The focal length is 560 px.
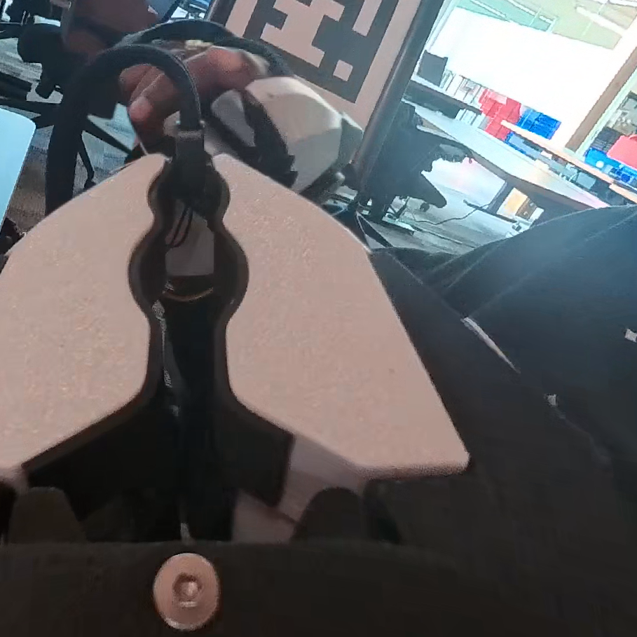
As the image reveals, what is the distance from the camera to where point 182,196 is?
123 millimetres

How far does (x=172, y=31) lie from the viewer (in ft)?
0.658

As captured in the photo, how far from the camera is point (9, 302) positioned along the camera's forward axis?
0.078 metres

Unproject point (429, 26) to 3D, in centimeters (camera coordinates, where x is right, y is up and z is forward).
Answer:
(12.4, 34.3, 64.3)

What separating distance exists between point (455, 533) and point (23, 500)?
4.5cm

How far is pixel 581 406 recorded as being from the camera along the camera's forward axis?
0.321 meters

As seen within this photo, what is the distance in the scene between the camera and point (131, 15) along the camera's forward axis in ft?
5.756

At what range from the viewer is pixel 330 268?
0.095 meters

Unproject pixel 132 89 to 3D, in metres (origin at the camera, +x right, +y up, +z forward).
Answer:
(-0.075, 0.093, 0.206)

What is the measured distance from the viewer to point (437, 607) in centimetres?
5.8

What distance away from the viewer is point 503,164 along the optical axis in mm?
2530

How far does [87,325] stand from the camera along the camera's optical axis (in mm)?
78

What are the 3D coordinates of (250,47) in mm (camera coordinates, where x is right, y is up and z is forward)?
(-24, 98, 187)
